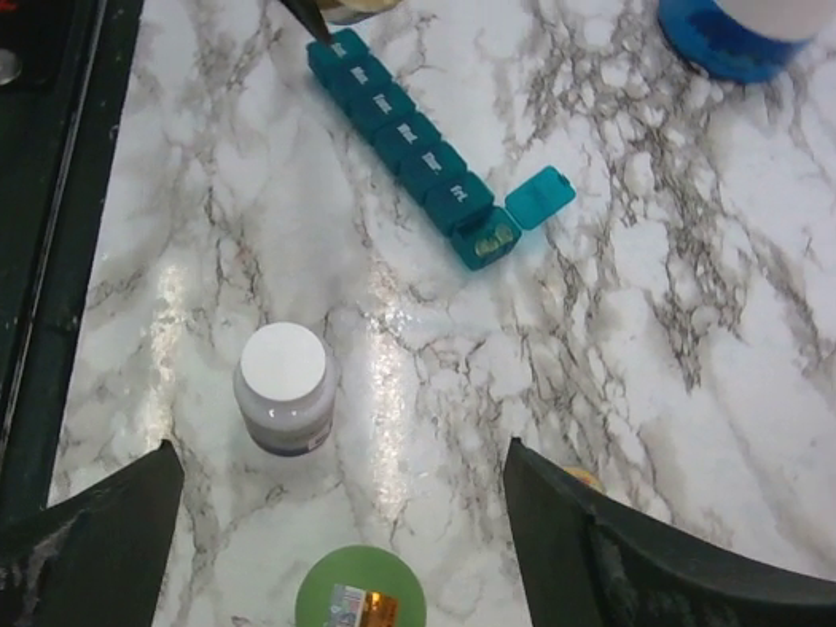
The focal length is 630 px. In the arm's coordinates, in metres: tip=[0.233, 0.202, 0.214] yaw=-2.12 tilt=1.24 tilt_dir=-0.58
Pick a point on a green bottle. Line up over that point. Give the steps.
Green bottle: pixel (360, 613)
Going straight down, the gripper lands at: (318, 556)
Error right in the picture ≈ 0.013 m
Error up in the picture ≈ -0.031 m
Picture right, in the arm's axes = (cos(yaw), sin(yaw)) = (cos(-2.12), sin(-2.12)) = (-0.522, -0.853)
Picture up, in the arm's axes = (-sin(yaw), cos(yaw)) = (0.853, -0.522)
Move = error right × picture right + error up × picture up = 0.013 × (-0.522, -0.853) + (-0.031) × (0.853, -0.522) = (-0.033, 0.005) m
New position = tip + move = (0.233, 0.202) + (-0.033, 0.005) = (0.200, 0.207) m
Distance to move = √((-0.033)² + 0.005²) = 0.033 m
Lined up before moving (within 0.02 m)? 0.033 ≥ 0.02, so no
